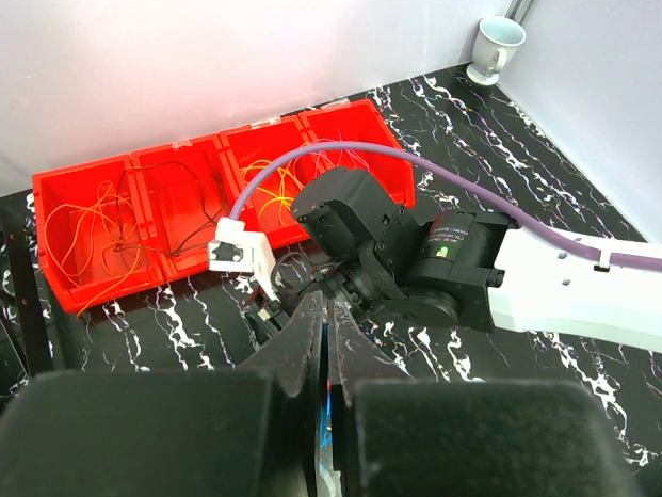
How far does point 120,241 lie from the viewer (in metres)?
0.57

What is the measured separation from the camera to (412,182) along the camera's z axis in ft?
1.96

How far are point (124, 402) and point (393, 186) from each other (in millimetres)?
631

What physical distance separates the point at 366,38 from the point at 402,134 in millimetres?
166

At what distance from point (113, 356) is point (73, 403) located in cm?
54.1

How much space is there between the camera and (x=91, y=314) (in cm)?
52.4

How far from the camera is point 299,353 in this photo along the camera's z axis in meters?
0.09

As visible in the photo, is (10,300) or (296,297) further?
(10,300)

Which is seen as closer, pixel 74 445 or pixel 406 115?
pixel 74 445

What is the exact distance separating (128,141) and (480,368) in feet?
1.95

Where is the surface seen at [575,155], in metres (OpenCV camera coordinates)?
(0.439, -0.168, 0.739)

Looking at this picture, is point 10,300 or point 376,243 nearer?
point 376,243

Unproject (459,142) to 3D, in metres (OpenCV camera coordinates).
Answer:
(0.228, -0.187, 0.732)

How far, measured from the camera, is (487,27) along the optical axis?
0.76 m

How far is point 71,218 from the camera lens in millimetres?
575

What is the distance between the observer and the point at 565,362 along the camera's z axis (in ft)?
1.79

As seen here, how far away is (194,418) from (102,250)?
1.994 feet

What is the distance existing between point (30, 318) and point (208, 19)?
418mm

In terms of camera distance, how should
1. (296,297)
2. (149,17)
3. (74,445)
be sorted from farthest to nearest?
1. (149,17)
2. (296,297)
3. (74,445)

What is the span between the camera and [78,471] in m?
0.03

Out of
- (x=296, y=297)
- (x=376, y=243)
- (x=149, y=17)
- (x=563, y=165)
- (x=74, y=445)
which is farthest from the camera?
(x=563, y=165)

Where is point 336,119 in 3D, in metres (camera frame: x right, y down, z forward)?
(0.009, -0.199, 0.645)

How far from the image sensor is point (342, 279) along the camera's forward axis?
1.109 ft
